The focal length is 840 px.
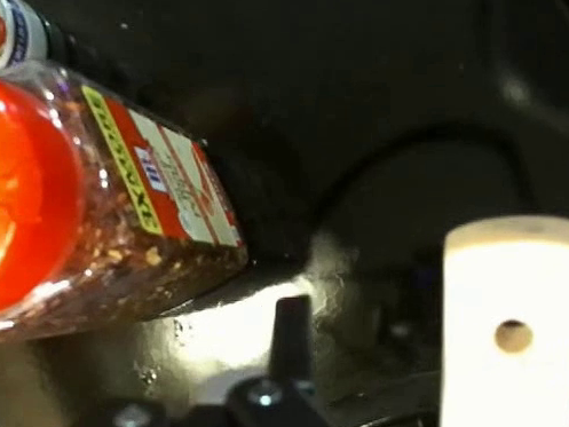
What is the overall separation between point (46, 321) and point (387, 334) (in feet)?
0.447

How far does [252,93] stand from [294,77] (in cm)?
1.7

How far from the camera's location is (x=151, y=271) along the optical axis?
0.743 ft

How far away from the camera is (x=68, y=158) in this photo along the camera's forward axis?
188mm

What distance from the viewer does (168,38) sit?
329 millimetres

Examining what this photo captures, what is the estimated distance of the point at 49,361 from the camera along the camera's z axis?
34.4 centimetres

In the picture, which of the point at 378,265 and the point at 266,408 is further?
the point at 378,265

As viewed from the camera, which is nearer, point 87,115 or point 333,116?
point 87,115

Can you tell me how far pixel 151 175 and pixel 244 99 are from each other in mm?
95

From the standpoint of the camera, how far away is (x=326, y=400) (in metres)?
0.311

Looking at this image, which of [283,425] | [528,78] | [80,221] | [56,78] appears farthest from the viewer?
[528,78]

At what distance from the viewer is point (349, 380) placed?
30.9cm

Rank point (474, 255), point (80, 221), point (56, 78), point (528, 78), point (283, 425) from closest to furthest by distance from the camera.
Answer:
point (283, 425)
point (474, 255)
point (80, 221)
point (56, 78)
point (528, 78)

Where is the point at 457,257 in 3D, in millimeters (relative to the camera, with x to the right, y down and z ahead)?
(31, 8, 147)

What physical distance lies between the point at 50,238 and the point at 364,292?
0.500 feet

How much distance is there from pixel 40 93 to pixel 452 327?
111 millimetres

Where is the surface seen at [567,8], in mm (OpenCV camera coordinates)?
(99, -71, 294)

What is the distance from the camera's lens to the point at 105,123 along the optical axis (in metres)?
0.220

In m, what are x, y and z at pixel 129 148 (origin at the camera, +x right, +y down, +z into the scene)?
(-0.041, -0.017, 0.228)

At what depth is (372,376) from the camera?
1.008 ft

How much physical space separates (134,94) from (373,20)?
0.096 meters

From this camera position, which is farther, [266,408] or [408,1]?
[408,1]

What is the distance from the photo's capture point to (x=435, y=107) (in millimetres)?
304
